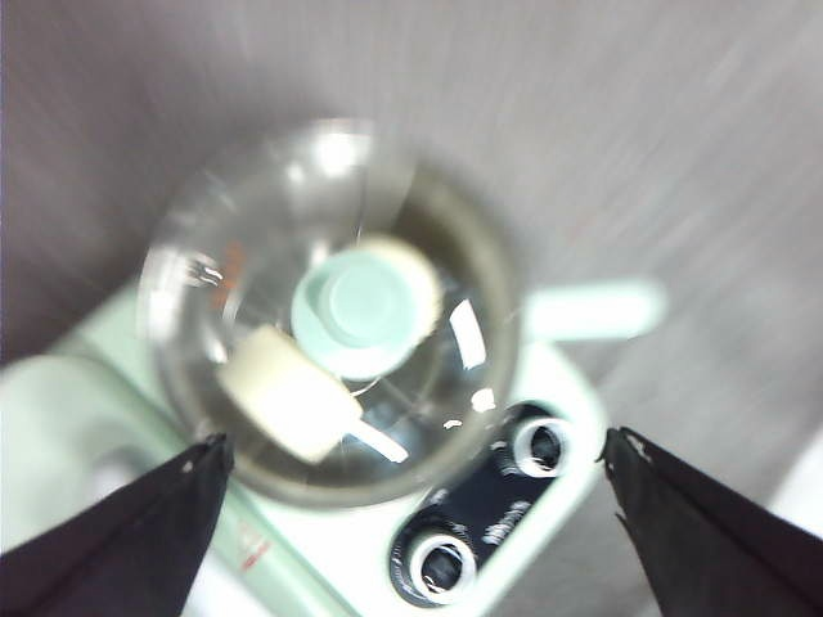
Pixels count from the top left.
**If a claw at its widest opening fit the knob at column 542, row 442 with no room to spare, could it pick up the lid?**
no

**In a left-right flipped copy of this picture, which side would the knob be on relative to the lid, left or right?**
left

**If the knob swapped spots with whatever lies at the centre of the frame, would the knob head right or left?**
left

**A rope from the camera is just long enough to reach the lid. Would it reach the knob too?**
no

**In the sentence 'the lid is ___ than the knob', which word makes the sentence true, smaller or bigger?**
bigger

